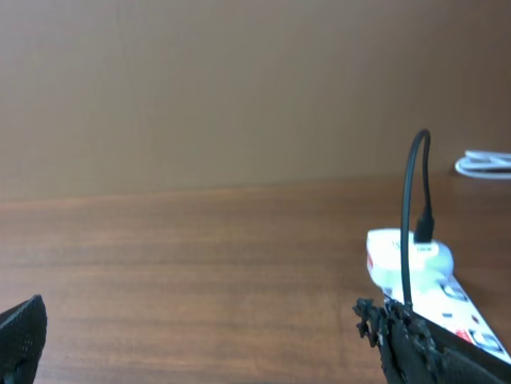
1. Need to know: does aligning with the white socket at x=418, y=272 require a leftward move of the jaws?
no
2. Depth to the white socket at x=418, y=272, please. Use mm.
310 millimeters
